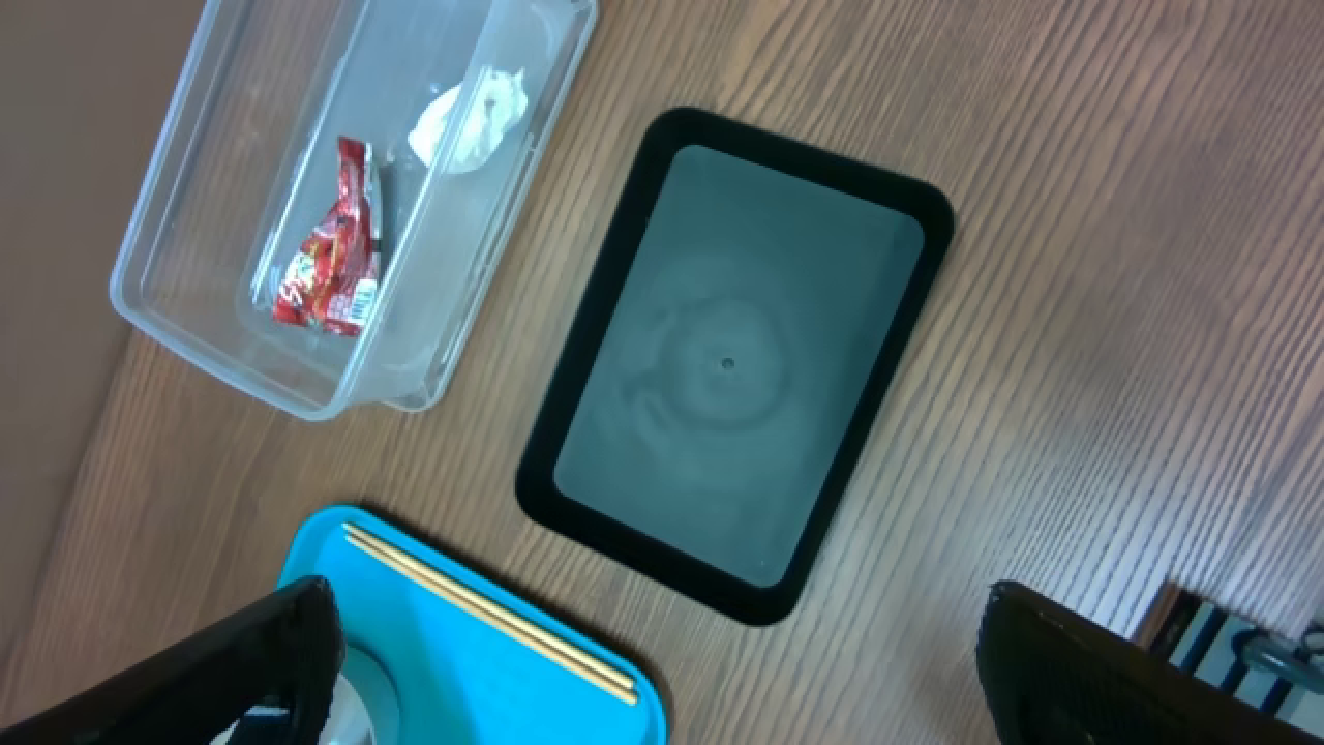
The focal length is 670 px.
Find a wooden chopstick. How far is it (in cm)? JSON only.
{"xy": [518, 628], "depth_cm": 45.9}
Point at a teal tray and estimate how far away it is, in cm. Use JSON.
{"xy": [485, 692], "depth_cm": 47.1}
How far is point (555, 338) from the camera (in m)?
0.459
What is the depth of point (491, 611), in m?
0.463
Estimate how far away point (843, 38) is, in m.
0.413
